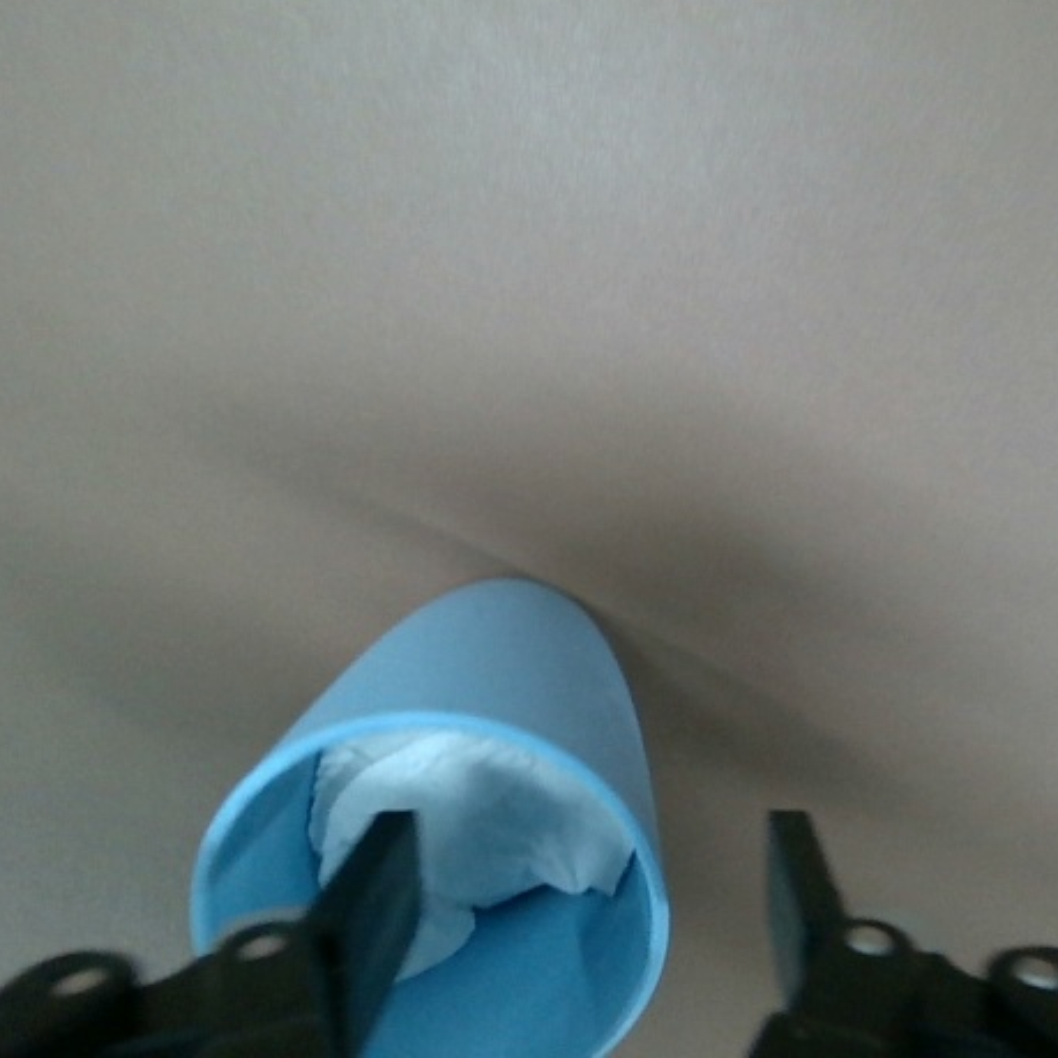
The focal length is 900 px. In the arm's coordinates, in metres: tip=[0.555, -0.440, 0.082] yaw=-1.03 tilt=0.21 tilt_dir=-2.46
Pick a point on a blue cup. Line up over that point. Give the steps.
Blue cup: at (499, 660)
Where the gripper would land: (594, 792)
Offset right in the image ≈ -0.016 m
Offset up in the image ≈ 0.031 m
Image right, in the arm's axes = (cos(yaw), sin(yaw)) = (cos(-1.03), sin(-1.03)) = (0.515, -0.857)
Image up, in the arm's axes = (-sin(yaw), cos(yaw)) = (0.857, 0.515)
Move = offset right × image right + offset up × image up = -0.016 × (0.515, -0.857) + 0.031 × (0.857, 0.515) = (0.018, 0.030) m
Goal = tip + move = (0.555, -0.440) + (0.018, 0.030) = (0.573, -0.410) m
Distance to move = √(0.018² + 0.030²) = 0.035 m
Already lined up (within 0.02 m)? 0.035 ≥ 0.02, so no
